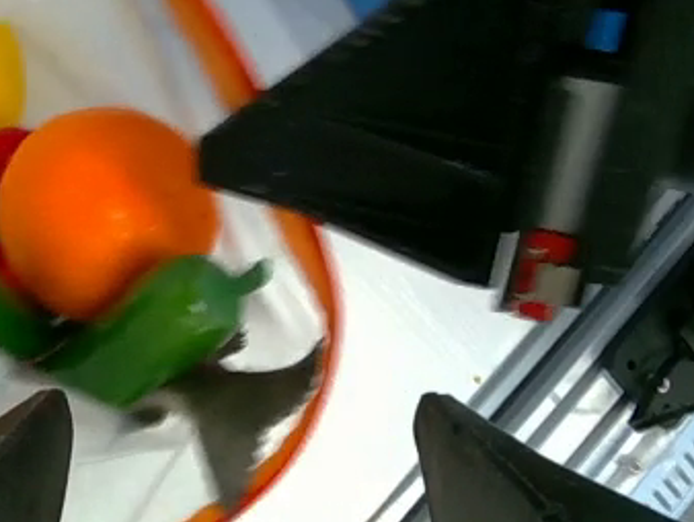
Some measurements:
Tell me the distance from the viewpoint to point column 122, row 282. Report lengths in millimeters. It's roughly 245 mm from the lens.
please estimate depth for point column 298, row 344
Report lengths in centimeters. Depth: 43.2 cm.
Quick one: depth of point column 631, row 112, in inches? Depth: 5.4 in.
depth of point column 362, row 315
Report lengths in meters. It's 0.447 m away.
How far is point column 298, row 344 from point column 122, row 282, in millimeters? roughly 195 mm
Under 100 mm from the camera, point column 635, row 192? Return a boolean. False
